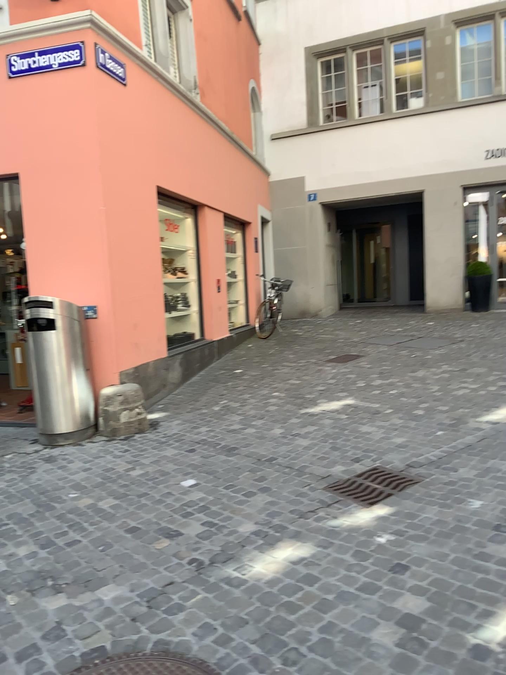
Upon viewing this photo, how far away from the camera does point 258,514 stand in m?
3.14

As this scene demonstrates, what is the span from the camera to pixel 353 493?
132 inches

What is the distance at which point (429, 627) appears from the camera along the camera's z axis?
80.4 inches

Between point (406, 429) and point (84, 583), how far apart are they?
8.92 feet

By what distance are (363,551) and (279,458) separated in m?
1.44

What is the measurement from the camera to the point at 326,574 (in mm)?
2453

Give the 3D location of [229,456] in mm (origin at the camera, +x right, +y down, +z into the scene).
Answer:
(-184, 896, 4180)

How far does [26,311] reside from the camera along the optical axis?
15.7 feet

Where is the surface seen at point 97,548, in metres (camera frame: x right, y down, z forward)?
(-0.80, 1.09, 2.87)

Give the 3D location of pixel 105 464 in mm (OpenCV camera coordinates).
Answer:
(-1110, 960, 4203)

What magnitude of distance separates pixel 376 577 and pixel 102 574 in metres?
1.24

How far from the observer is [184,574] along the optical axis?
255 centimetres

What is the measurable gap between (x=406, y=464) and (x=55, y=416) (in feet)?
9.73

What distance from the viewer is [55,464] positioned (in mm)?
4301

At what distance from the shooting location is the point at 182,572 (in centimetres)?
257

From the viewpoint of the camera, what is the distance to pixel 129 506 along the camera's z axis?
3391mm
